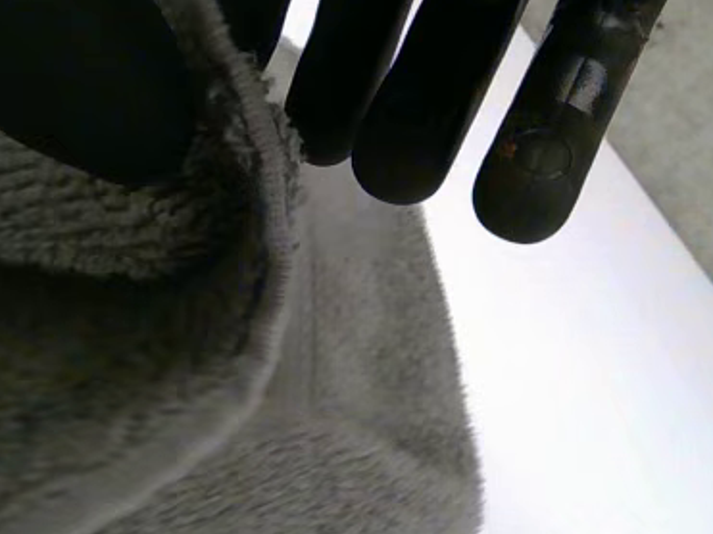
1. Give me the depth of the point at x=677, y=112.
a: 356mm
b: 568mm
b
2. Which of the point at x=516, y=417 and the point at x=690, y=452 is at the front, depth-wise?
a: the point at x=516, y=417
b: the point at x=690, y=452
a
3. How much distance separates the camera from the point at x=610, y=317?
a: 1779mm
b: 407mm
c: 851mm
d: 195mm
b
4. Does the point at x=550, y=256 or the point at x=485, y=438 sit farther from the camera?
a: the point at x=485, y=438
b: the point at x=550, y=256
b
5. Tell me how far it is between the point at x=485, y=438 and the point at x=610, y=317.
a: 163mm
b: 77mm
a
